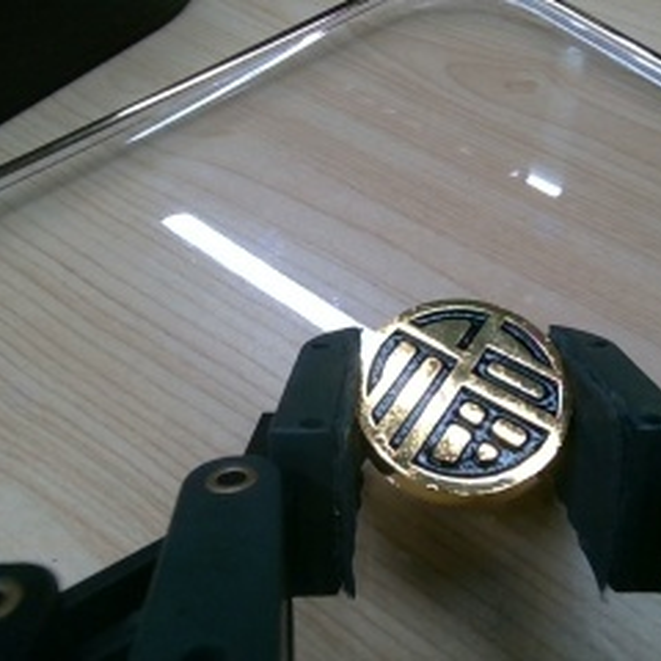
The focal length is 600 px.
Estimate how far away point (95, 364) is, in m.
0.126
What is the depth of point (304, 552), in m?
0.070
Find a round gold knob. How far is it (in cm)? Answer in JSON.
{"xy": [464, 395], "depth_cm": 7.9}
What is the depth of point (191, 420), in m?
0.119
